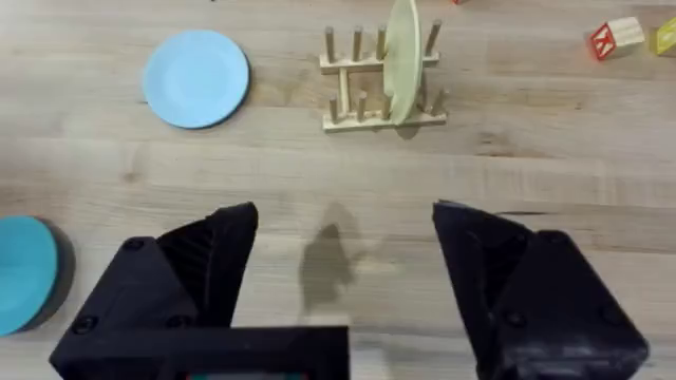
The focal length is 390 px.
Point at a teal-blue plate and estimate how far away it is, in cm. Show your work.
Location: (21, 273)
Opposite edges: (29, 216), (29, 322)
Span in pixels = 322 - 216 = 106 px
Actual span ~ 10.4 cm
Depth = focal length * actual span / span in pixels = 390 * 10.4 / 106 = 38.3 cm
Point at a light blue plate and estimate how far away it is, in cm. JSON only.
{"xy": [198, 76], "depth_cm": 42.2}
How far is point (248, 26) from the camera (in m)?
0.437
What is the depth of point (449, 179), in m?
0.395
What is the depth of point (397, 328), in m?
0.368
